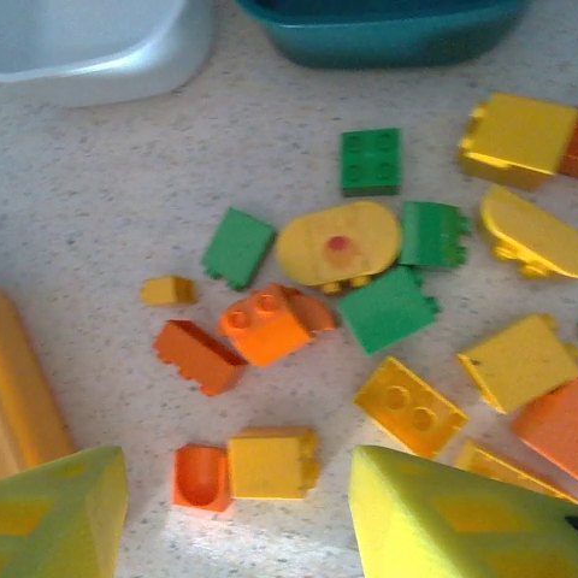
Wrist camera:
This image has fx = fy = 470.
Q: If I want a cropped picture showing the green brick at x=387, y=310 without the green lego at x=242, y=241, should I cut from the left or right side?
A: left
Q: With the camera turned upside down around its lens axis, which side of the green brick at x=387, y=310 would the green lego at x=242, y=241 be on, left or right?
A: right
